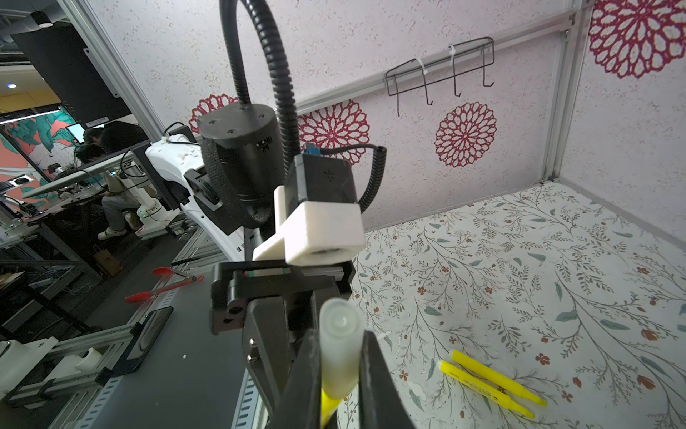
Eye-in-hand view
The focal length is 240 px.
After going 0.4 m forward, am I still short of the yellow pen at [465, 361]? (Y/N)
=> N
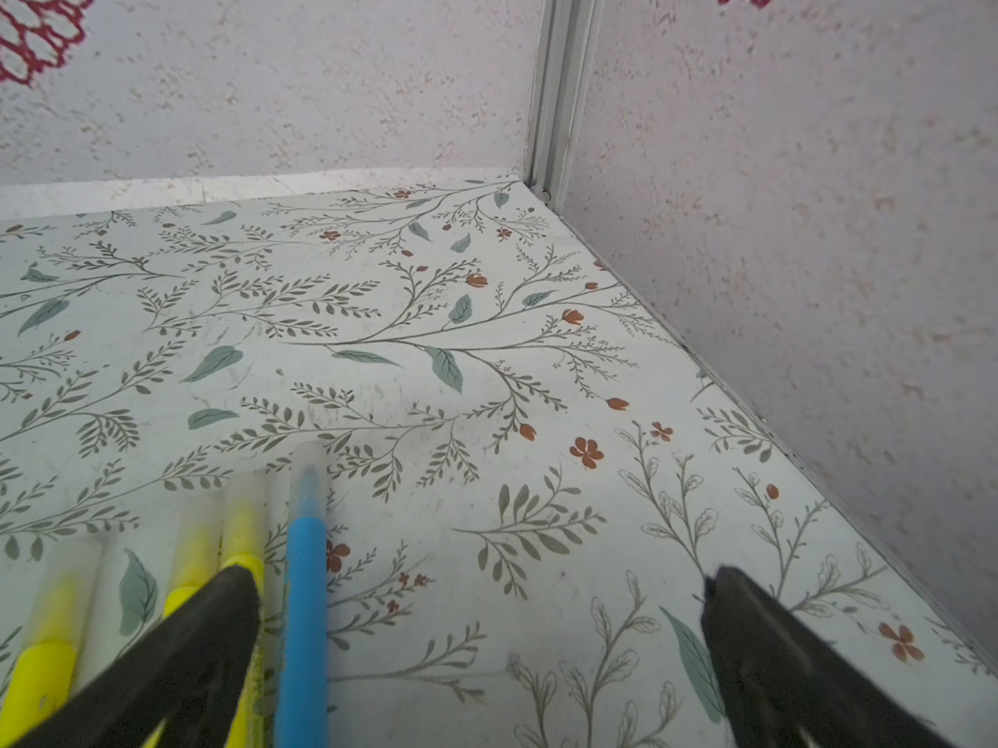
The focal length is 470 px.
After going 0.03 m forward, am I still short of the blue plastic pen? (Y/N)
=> N
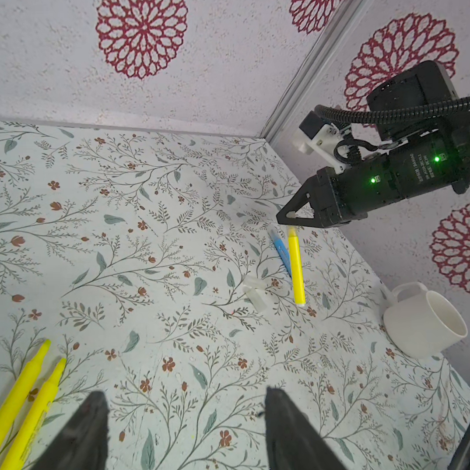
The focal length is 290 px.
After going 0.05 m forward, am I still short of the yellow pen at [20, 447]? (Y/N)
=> Y
